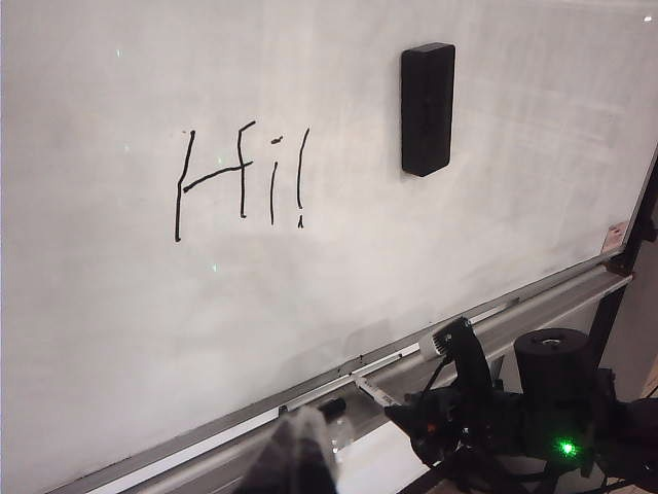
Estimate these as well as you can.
front-most of the spot at pixel (12, 401), the spot at pixel (464, 433):
The spot at pixel (12, 401)
camera-to-spot at pixel (171, 129) distance:
33.4 cm
range to the spot at pixel (524, 305):
81.1 cm
depth at the spot at pixel (301, 274):
47.1 cm
distance between the spot at pixel (10, 371) and the spot at pixel (228, 141):
22.7 cm
